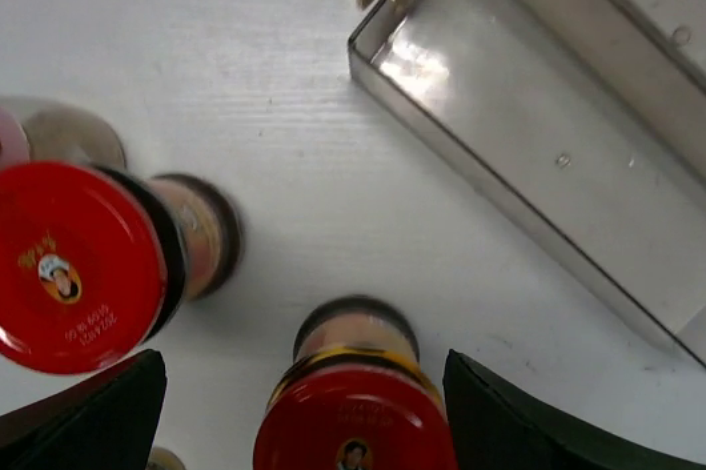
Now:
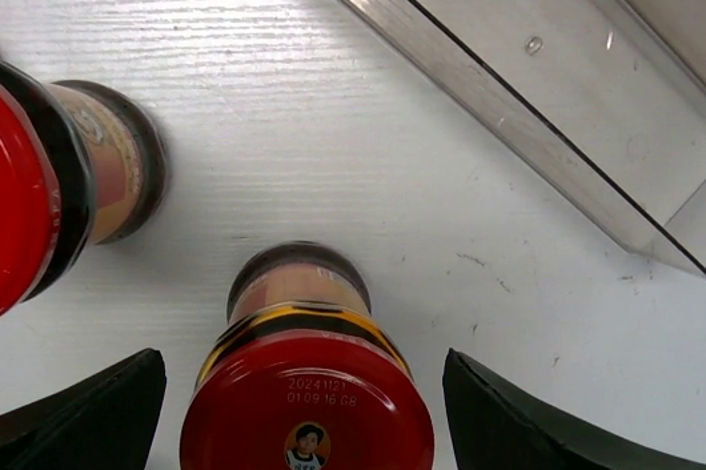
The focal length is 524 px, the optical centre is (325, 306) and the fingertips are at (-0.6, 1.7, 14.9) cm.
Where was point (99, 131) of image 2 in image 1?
[195, 222]
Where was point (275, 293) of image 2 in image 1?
[332, 337]
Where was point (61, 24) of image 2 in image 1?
[173, 128]
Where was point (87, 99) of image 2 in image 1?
[187, 194]
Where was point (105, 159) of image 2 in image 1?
[197, 242]
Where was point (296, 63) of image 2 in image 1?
[356, 164]
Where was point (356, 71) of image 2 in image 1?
[406, 173]
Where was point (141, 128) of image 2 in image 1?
[225, 213]
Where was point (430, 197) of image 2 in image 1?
[466, 281]
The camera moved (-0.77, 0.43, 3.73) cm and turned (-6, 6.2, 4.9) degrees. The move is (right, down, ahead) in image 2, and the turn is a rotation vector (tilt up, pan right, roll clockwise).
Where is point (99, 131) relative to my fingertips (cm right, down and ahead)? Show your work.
Same point in image 1: (195, 222)
Lens distortion: small
With the camera's turn undone = (195, 222) rotated by (6, -6.2, -4.9) degrees = (120, 175)
Disparity in y = 175 - 131 = 44 px
Pixels from centre = 175 - 306 = -131 px
Depth = (focal length * move down - pixels from centre * move ahead) / disparity = (524 * 0.43 - (-131) * 3.73) / 44 = (225.32 - (-488.63)) / 44 = 713.95 / 44 = 16.2 cm
Right of the camera = (x - centre x) * depth / focal length = (99 - 325) * 16.2 / 524 = -7.0 cm
Down from the camera = (y - centre y) * depth / focal length = (131 - 306) * 16.2 / 524 = -5.4 cm
From the fingertips = (right, down, depth) - fingertips = (-7.0, -5.4, 16.2) - (-0.6, 1.7, 14.9) = (-6.4, -7.1, 1.3) cm
Would the fingertips close on that exact spot? no
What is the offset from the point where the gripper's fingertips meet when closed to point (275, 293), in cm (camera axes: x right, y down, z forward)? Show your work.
Same point in image 1: (332, 337)
Lens distortion: small
With the camera's turn undone = (332, 337) rotated by (6, -6.2, -4.9) degrees = (275, 284)
Disparity in y = 284 - 293 = -9 px, too small to triangulate
Depth by eye ~ 16.7 cm
Right of the camera = (x - centre x) * depth / focal length = (275 - 325) * 16.7 / 524 = -1.6 cm
Down from the camera = (y - centre y) * depth / focal length = (293 - 306) * 16.7 / 524 = -0.4 cm
From the fingertips = (right, down, depth) - fingertips = (-1.6, -0.4, 16.7) - (-0.6, 1.7, 14.9) = (-1.0, -2.1, 1.8) cm
Would the fingertips close on that exact spot? no
